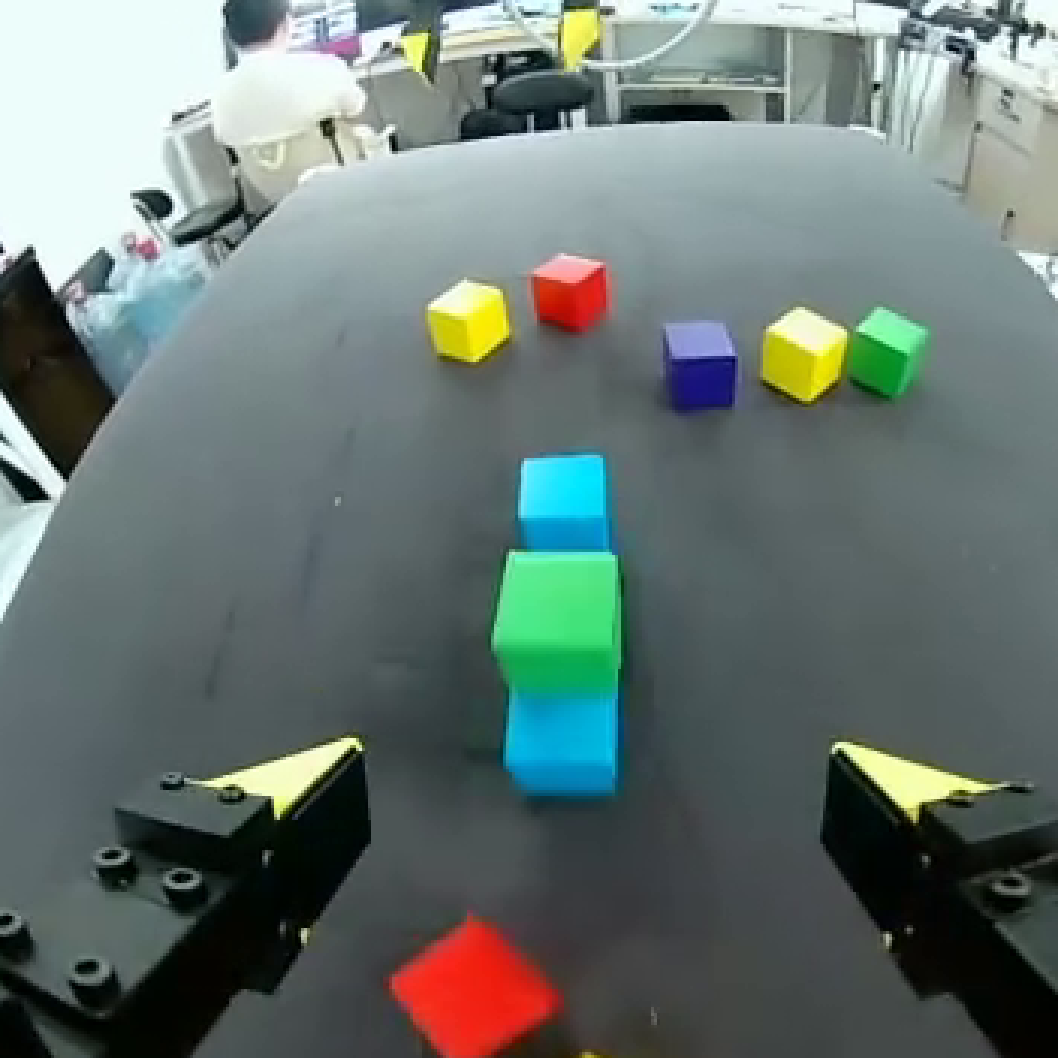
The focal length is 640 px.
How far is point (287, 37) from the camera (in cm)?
133.0
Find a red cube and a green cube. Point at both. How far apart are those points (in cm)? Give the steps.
Red cube: at (465, 990), depth ≈ 12.7 cm
Green cube: at (559, 610), depth ≈ 16.4 cm
Gap in the image plane ≈ 9.9 cm
Depth gap = 16.4 - 12.7 = 3.7 cm
Straight-line distance = √(gap in the image plane² + depth gap²) = √(9.9² + 3.7²) = 10.6 cm
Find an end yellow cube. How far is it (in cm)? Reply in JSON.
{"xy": [474, 311], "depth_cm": 31.5}
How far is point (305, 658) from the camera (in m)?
0.225
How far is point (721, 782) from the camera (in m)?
0.187
